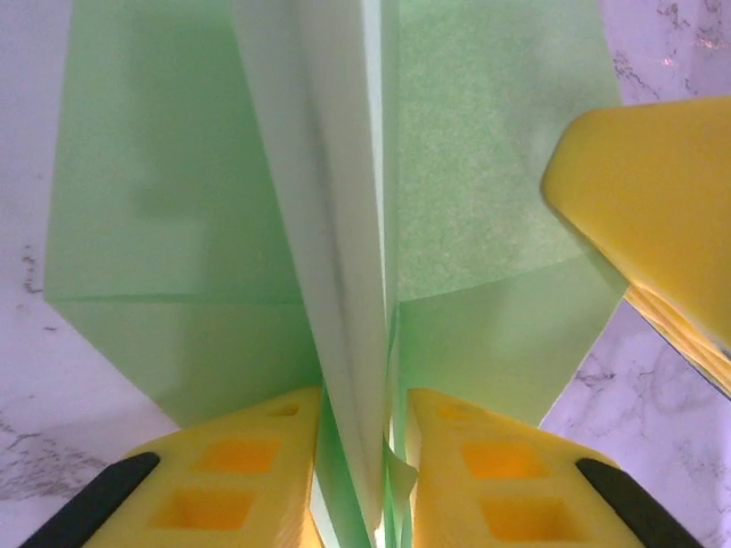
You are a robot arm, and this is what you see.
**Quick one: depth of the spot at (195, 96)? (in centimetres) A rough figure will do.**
8 cm

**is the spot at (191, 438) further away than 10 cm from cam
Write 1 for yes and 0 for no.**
0

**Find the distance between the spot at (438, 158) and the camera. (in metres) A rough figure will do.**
0.10 m

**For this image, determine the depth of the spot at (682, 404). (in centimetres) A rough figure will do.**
22 cm

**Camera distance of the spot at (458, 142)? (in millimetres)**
103 mm

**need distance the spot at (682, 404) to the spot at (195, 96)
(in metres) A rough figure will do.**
0.25 m

